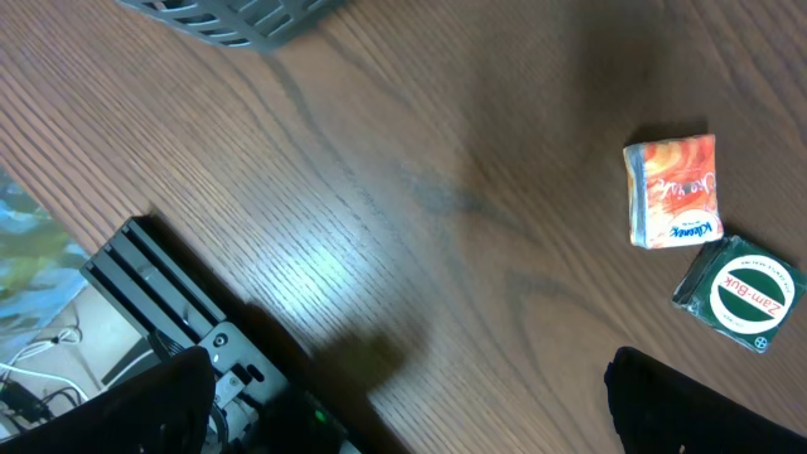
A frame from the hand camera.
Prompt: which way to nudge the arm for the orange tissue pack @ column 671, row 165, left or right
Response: Right!

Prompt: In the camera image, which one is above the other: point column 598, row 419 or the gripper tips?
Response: The gripper tips appear above point column 598, row 419 in the camera image.

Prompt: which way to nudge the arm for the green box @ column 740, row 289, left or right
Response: Right!

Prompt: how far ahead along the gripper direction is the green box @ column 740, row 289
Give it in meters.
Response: It's 0.165 meters.

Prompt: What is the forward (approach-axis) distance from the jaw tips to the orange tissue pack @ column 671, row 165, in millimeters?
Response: 191 millimeters.

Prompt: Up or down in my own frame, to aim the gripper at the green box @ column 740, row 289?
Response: Move the gripper down.

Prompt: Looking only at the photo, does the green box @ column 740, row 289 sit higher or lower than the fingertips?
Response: The green box @ column 740, row 289 is higher in the photo.

